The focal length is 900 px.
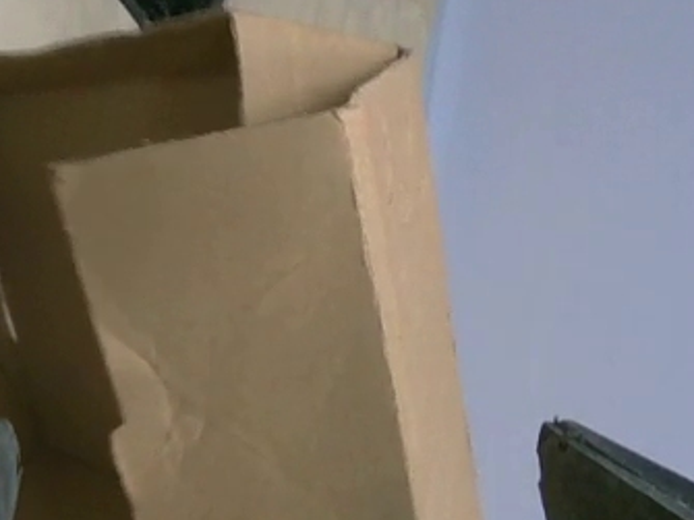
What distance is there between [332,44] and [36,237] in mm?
210

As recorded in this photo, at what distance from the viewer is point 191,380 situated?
0.19 meters

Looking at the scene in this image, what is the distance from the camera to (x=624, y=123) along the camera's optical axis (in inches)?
24.31

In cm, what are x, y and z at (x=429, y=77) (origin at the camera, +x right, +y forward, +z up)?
(6.3, 69.9, 14.1)

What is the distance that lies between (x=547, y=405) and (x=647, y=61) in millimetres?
241

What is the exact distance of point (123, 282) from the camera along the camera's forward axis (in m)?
0.18

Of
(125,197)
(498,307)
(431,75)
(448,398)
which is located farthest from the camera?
(431,75)

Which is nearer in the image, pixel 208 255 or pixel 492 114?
pixel 208 255

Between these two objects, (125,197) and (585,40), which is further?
(585,40)

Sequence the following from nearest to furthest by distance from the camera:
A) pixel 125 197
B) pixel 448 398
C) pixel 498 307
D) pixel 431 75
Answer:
pixel 125 197
pixel 448 398
pixel 498 307
pixel 431 75

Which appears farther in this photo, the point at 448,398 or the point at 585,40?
the point at 585,40

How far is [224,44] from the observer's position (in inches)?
8.07

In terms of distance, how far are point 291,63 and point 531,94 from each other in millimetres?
494

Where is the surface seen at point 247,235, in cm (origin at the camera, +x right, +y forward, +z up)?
(-2.0, 18.1, 0.5)

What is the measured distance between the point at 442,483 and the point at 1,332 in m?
0.28

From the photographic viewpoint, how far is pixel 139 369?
188 millimetres

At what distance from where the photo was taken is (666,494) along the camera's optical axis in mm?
102

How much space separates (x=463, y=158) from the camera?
688 mm

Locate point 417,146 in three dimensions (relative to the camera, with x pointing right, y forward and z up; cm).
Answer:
(1.7, 22.4, 2.8)

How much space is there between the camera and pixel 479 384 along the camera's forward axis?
0.64 m

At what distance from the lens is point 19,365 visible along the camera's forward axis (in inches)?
16.77

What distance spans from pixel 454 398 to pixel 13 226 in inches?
9.21

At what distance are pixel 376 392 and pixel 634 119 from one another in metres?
0.48
